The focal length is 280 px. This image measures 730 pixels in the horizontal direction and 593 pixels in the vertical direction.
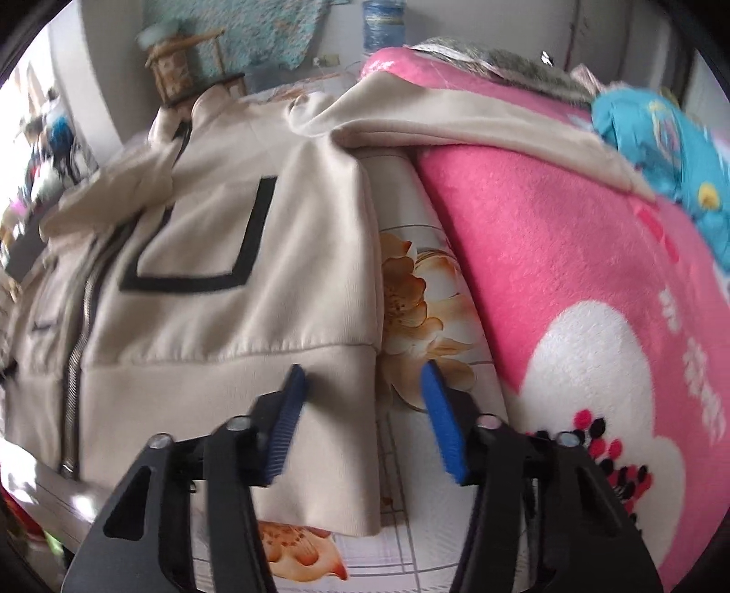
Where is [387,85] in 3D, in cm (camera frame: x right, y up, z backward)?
(3.2, 26.2, -26.8)

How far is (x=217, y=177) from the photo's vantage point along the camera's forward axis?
24.7 cm

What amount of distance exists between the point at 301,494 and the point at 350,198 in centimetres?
16.7

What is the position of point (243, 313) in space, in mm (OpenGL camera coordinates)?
(-67, -7, -149)

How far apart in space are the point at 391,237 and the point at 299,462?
0.129 m

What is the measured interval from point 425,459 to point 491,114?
0.332 metres

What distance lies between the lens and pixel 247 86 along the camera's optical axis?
1.297 m

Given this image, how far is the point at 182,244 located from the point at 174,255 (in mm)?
12

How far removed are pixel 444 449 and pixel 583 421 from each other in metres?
0.076

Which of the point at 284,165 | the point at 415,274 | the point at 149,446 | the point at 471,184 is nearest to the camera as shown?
the point at 149,446

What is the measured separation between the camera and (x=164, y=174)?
227 millimetres

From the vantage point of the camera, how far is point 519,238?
147 millimetres

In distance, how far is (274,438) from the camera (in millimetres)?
72

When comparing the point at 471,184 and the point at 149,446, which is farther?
the point at 471,184

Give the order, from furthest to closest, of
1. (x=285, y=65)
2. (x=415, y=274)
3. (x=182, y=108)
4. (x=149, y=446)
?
(x=285, y=65)
(x=182, y=108)
(x=415, y=274)
(x=149, y=446)

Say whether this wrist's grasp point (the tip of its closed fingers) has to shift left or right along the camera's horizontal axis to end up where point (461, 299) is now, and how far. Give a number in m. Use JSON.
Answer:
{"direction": "right", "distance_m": 0.053}

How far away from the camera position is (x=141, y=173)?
0.213 metres

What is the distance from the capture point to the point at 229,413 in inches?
4.61

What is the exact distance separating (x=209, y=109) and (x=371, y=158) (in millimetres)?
336

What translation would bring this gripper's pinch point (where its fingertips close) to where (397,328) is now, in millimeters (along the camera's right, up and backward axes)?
(16, 24, -2)

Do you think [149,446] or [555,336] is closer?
[149,446]

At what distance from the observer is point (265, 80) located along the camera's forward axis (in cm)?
130.2

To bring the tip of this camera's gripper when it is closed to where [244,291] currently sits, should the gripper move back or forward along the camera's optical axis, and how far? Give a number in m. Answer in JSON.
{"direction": "forward", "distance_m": 0.031}

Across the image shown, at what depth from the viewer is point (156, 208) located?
0.235m

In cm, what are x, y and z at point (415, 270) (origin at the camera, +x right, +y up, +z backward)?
(3.0, 1.7, -15.1)

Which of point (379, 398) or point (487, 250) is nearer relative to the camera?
point (379, 398)

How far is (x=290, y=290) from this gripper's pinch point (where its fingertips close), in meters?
0.059
